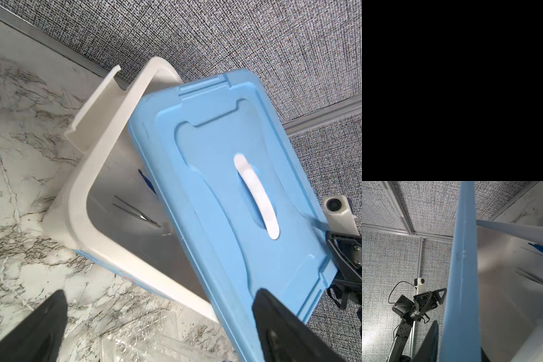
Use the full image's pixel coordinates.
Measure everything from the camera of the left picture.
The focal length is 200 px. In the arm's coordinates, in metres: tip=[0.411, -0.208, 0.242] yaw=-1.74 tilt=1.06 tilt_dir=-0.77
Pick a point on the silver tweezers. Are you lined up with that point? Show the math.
Silver tweezers: at (137, 214)
Spot straight below the gripper: (23, 278)
Offset right in the picture ≈ 0.165 m
Offset up in the picture ≈ 0.094 m
Picture right, in the arm's axes = (cos(yaw), sin(yaw)) = (cos(-1.74), sin(-1.74)) = (-0.168, -0.986)
Picture up, in the arm's axes = (-sin(yaw), cos(yaw)) = (0.986, -0.168)
Move = offset right × picture right + offset up × picture up = 0.165 × (-0.168, -0.986) + 0.094 × (0.986, -0.168) = (0.065, -0.178) m
Goal = tip + move = (0.411, -0.208) + (0.065, -0.178) = (0.476, -0.386) m
Length of the move = √(0.065² + (-0.178)²) = 0.189 m
Lined up (within 0.02 m)? 0.189 ≥ 0.02, so no
